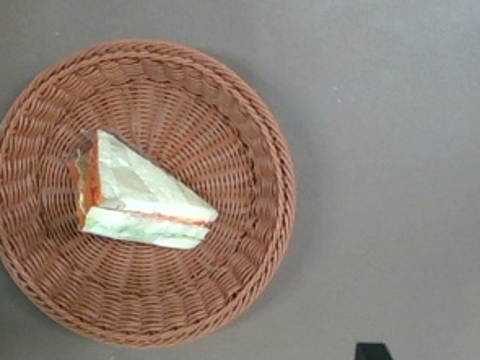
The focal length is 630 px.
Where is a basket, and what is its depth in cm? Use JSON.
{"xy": [31, 248], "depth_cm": 62.2}
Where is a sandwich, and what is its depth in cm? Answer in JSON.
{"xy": [139, 196], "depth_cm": 54.8}
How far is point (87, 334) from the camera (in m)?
0.61
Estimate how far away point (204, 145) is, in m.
0.63
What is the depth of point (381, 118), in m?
0.64
